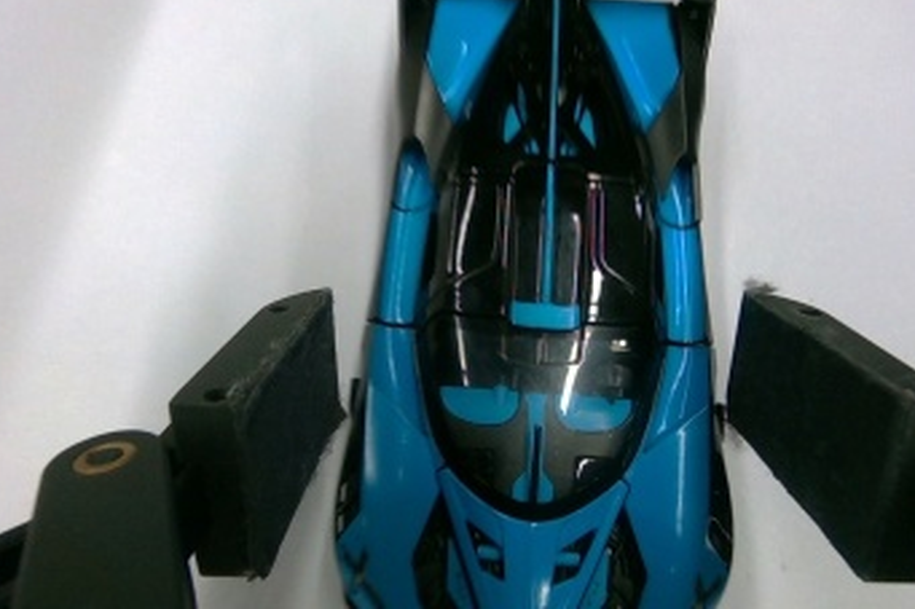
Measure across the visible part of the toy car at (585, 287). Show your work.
Physical span ~ 6.2 cm
Edges: (379, 287), (704, 287)
Span in pixels = 704 - 379 = 325 px
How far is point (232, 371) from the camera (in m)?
0.07
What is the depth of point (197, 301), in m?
0.14
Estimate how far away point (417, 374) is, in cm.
10.5
